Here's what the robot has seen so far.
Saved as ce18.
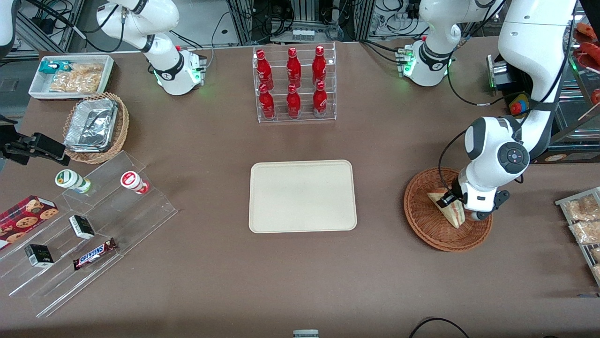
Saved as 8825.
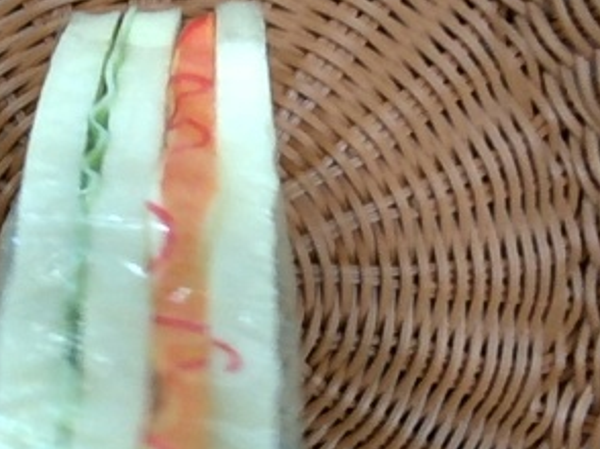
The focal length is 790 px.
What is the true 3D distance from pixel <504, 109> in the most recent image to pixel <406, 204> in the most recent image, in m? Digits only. 0.035
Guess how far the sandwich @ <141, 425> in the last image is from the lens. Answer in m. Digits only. 0.125
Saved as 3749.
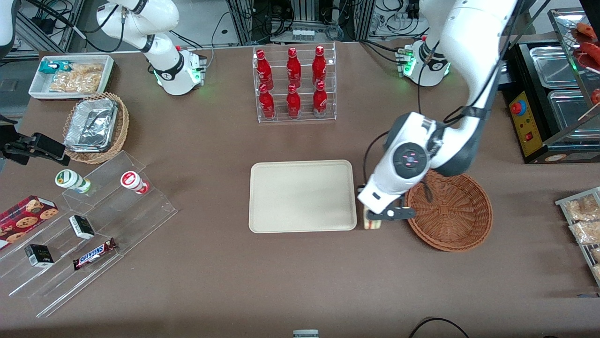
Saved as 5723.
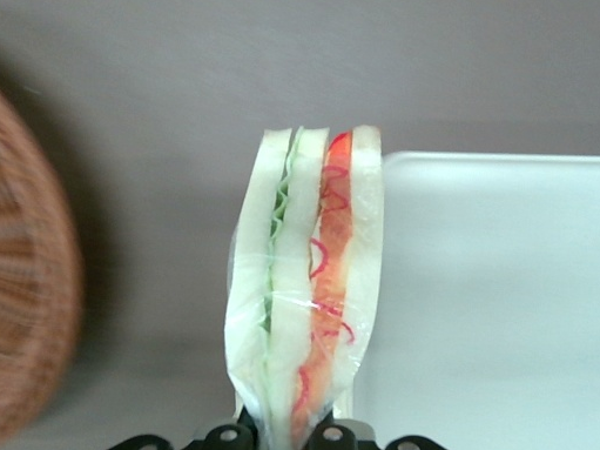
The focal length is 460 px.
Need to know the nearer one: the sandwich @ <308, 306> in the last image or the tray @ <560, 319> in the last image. sandwich
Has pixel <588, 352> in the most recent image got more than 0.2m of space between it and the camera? Yes
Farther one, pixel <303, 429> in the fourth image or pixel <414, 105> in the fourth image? pixel <414, 105> in the fourth image
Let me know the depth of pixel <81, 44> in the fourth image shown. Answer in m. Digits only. 0.288
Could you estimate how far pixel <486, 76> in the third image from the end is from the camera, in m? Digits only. 0.214
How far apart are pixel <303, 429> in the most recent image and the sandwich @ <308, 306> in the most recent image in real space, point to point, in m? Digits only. 0.033
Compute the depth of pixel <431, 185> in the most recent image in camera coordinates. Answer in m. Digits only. 0.289
